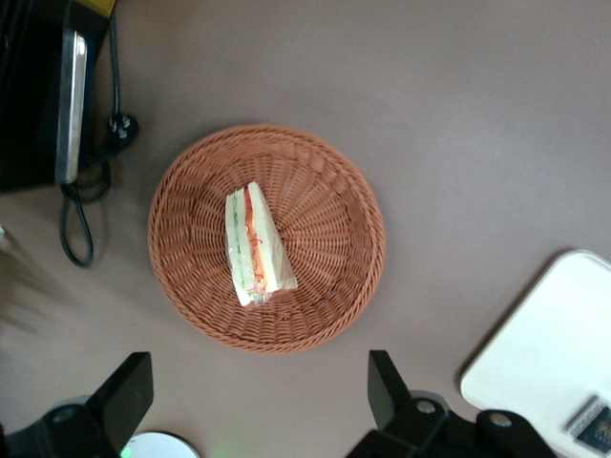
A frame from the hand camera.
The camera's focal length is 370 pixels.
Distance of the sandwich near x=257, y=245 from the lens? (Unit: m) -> approx. 0.417m
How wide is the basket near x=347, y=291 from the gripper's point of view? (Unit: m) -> approx. 0.289m
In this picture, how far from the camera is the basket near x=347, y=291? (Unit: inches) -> approx. 19.1in
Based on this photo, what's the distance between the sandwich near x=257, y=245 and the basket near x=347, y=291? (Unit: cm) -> approx. 14.3cm
